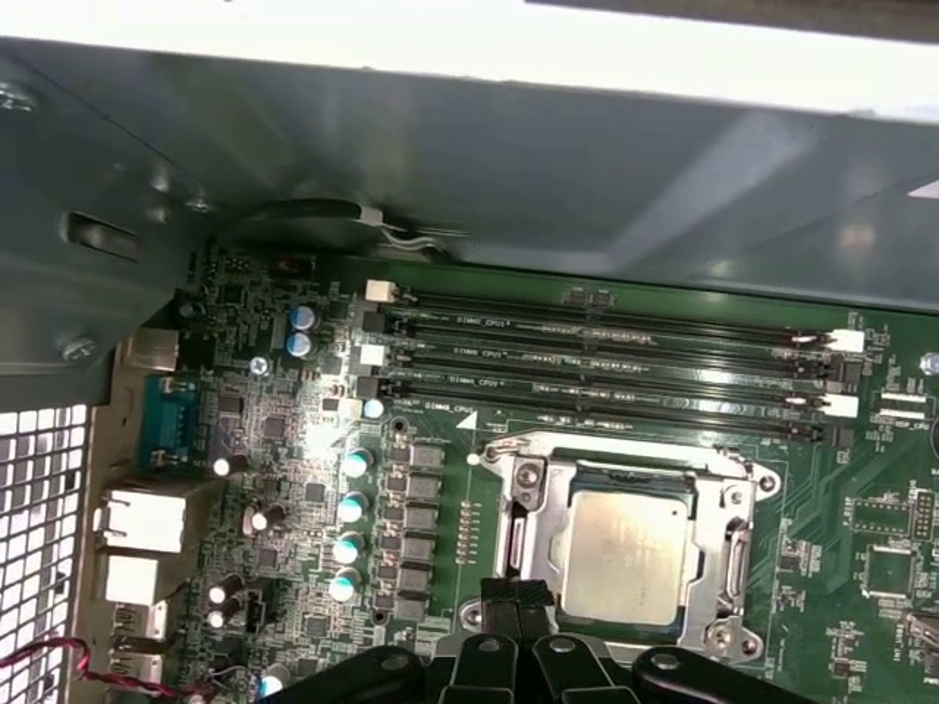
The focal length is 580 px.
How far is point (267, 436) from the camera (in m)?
0.198
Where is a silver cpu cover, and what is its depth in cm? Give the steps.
Position in the image: (624, 553)
Edge pixels: (499, 531), (747, 558)
Size in pixels = sqrt((747 - 499)^2 + (558 - 531)^2) = 249 px
Actual size: about 8.2 cm
Distance from the camera = focal length * actual size / size in pixels = 580 * 8.2 / 249 = 19.1 cm
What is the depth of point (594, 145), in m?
0.095
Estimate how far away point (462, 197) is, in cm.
13.6
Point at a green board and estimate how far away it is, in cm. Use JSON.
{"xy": [842, 565], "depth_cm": 19.6}
